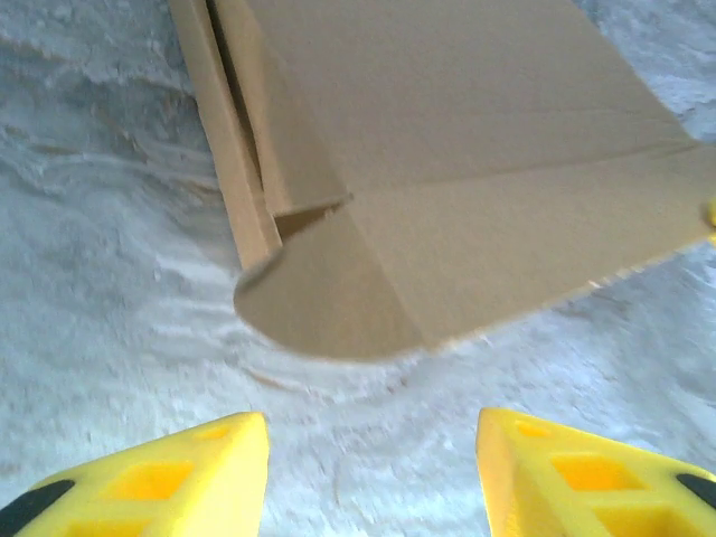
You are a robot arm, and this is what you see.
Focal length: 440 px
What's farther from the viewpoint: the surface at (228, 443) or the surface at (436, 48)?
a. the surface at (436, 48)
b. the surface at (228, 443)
a
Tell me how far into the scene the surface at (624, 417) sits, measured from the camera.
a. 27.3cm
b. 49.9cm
a
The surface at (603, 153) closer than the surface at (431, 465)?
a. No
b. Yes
b
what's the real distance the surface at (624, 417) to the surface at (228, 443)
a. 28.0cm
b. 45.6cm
a
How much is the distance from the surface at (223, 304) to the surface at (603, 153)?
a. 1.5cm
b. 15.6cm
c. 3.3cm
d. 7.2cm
b
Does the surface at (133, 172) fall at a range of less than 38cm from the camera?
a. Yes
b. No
a
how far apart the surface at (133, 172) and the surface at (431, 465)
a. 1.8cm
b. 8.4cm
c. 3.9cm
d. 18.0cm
d
